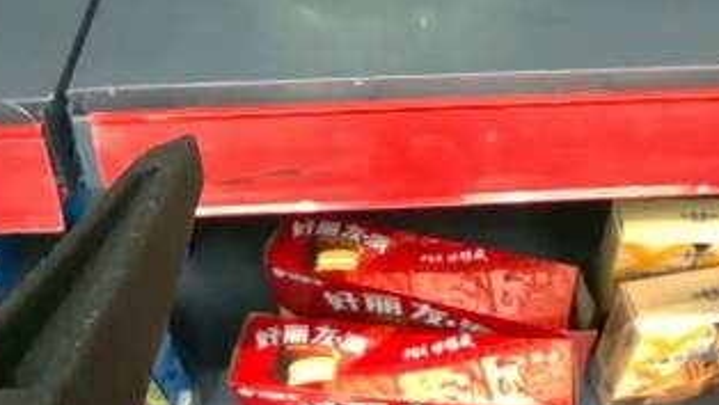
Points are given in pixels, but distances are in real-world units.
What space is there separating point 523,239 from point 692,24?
1.216 feet

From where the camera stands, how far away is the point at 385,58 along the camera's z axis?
0.28m

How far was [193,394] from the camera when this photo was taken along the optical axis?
2.022 feet

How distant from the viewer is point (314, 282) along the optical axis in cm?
58.0

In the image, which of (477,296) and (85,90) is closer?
(85,90)

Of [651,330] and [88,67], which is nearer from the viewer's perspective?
[88,67]

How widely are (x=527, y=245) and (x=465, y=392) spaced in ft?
0.61

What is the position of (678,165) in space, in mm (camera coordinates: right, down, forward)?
(128, -15, 286)

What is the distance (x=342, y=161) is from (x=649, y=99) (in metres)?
0.12

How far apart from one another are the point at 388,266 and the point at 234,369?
133mm

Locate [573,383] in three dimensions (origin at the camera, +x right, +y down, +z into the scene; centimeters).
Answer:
(14.6, 12.3, 49.8)

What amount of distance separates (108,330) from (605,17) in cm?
26.0

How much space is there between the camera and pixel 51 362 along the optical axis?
8.0 centimetres

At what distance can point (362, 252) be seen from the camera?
0.58m

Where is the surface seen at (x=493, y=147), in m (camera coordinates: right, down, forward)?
(0.051, -0.021, 0.279)

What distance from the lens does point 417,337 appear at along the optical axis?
1.704 feet

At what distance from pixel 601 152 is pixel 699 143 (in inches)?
1.59

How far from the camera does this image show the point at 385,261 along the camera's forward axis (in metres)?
0.58

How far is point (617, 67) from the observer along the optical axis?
276 mm

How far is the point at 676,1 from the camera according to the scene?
0.30 metres
